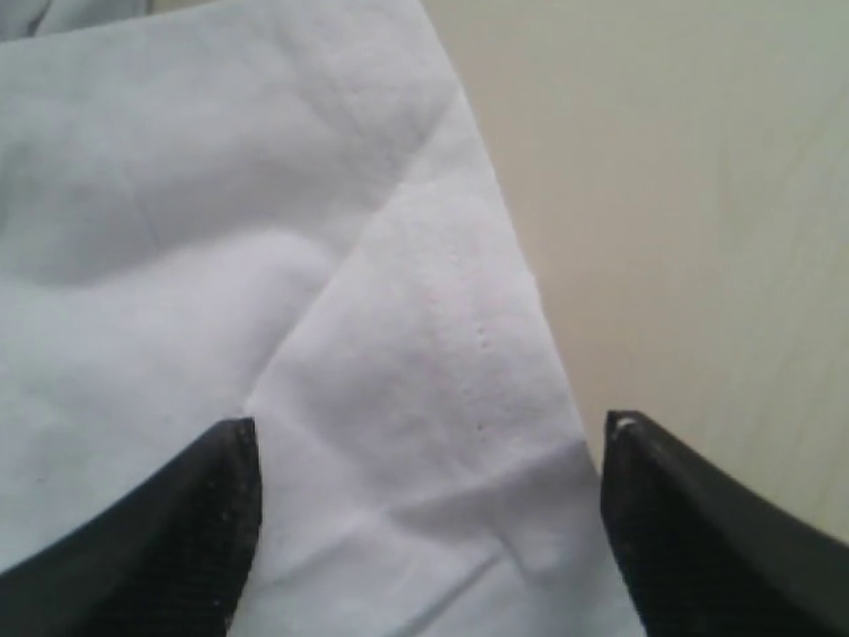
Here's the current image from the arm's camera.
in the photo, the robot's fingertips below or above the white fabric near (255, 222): below
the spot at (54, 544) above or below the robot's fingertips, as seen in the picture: below
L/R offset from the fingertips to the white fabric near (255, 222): left by 1.4 in
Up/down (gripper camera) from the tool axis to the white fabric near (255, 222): up
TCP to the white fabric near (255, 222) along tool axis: 1.0 in
